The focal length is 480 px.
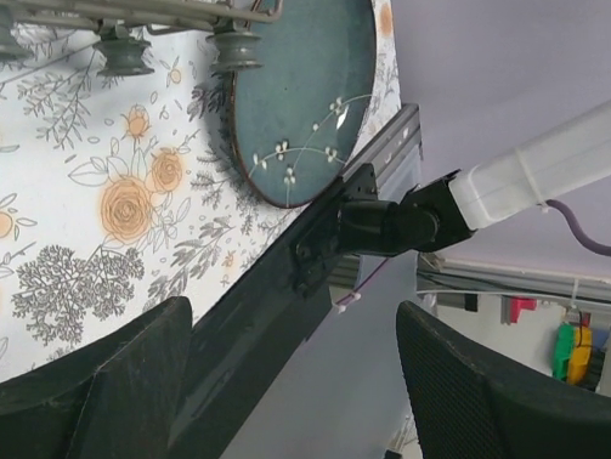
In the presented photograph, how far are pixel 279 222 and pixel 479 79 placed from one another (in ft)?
1.32

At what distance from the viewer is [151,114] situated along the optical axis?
309mm

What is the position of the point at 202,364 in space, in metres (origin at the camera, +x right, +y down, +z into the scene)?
(-0.082, 0.107, 0.372)

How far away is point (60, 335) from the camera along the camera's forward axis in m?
0.26

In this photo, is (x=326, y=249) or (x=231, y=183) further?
(x=326, y=249)

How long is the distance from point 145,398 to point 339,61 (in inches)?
17.14

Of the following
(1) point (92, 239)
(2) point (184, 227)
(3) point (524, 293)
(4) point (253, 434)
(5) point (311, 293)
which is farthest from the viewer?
(3) point (524, 293)

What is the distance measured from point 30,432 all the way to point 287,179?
15.34 inches

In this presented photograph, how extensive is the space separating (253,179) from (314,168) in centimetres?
10.5

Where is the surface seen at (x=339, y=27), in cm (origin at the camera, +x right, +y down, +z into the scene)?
(3.2, -19.3, 46.3)

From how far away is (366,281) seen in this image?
63.8cm

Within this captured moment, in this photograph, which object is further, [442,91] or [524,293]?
[524,293]

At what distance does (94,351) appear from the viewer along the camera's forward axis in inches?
3.78

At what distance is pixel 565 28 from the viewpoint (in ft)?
1.96

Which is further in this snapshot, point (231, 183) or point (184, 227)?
point (231, 183)

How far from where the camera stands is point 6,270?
9.30 inches

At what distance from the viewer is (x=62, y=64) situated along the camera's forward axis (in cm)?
25.4

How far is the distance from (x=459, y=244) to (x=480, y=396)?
78.7 centimetres

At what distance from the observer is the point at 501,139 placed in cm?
70.8

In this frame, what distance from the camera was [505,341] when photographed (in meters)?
2.83

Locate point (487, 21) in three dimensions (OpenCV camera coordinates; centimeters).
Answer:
(23.6, -27.0, 63.1)

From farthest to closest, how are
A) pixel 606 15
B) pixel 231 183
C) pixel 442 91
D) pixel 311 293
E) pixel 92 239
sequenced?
pixel 442 91 > pixel 606 15 > pixel 311 293 > pixel 231 183 > pixel 92 239

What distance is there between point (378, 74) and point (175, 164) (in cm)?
37.2
